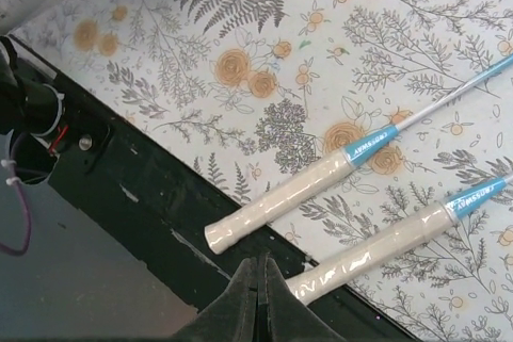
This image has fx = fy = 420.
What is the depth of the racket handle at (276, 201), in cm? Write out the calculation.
True size ≈ 15.3 cm
Edges: (208, 242), (346, 160)
Size in pixels = √((346 − 208)² + (242 − 160)²) = 161 px
Depth = focal length × true size / size in pixels = 420 × 15.3 / 161 = 39.9 cm
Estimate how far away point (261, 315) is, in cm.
9.3
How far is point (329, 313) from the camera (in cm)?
39.9
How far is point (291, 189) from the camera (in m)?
0.39
